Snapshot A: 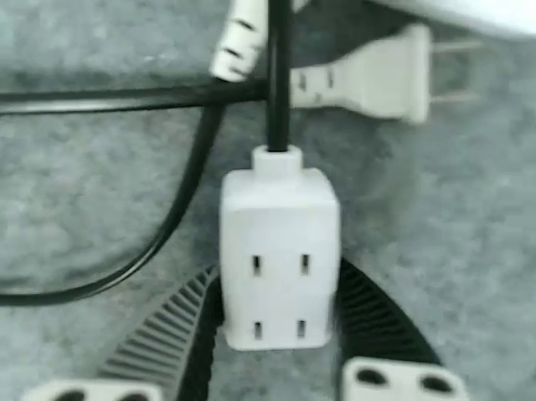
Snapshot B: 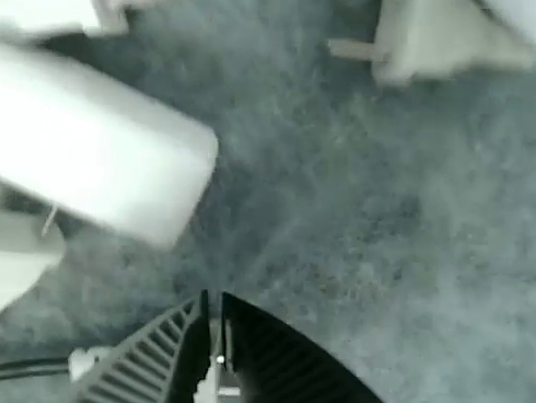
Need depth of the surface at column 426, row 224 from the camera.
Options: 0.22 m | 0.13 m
0.13 m
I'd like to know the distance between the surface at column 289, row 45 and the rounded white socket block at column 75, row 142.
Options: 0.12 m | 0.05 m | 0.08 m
0.05 m
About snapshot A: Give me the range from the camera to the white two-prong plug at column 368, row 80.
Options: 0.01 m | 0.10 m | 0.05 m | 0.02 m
0.10 m
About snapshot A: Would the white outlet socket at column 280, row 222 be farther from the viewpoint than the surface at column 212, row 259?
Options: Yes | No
No
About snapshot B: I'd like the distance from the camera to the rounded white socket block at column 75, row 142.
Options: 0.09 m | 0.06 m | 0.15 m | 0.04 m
0.09 m
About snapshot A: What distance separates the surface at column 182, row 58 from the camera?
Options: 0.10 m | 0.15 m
0.10 m
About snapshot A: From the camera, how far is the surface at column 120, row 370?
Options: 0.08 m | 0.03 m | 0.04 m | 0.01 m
0.08 m
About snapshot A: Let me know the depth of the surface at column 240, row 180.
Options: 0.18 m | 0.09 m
0.09 m
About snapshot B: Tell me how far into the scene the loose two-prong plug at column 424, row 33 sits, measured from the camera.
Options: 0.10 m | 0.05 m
0.10 m
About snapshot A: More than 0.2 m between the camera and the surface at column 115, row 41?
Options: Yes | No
No
